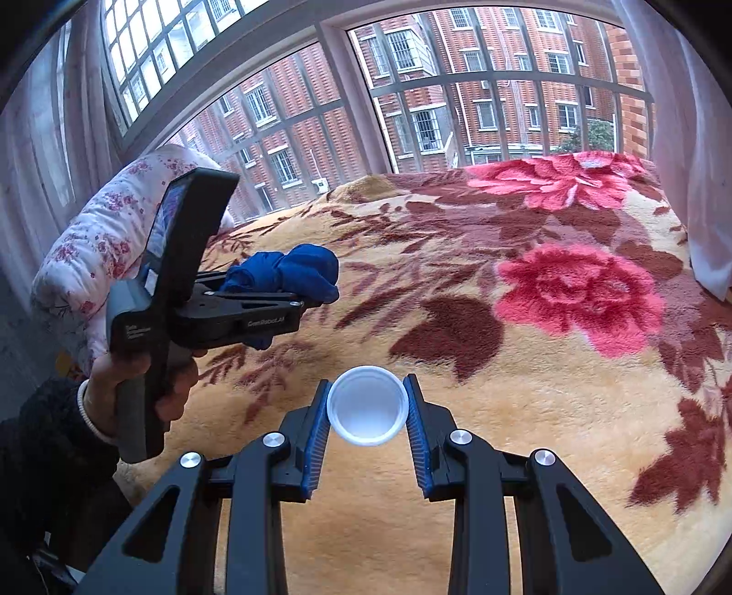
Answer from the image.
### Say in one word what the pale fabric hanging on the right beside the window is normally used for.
Shading

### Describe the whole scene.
A soft, patterned cover is spread out beside large windows with pale curtains at the sides. Two grippers are in view, one at the bottom and another held in a person's hand on the left. Brick buildings can be seen outside.

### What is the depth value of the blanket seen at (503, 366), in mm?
208

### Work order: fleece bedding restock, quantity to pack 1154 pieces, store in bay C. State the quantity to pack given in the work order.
The quantity to pack is 1154 pieces.

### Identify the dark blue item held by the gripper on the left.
It is a bunched-up piece of dark blue fabric.

